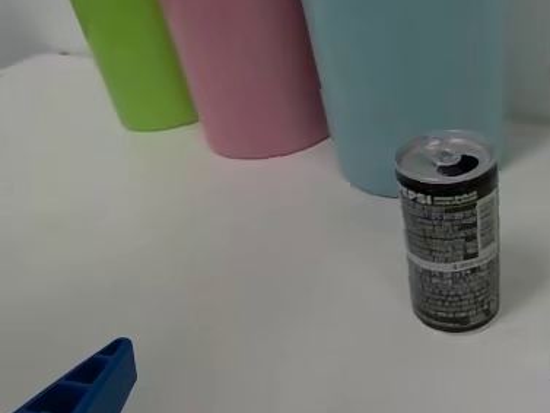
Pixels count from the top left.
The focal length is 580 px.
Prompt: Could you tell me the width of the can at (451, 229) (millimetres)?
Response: Approx. 49 millimetres

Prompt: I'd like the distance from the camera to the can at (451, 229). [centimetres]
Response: Approx. 28.7 centimetres

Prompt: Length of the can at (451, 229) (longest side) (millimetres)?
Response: Approx. 113 millimetres

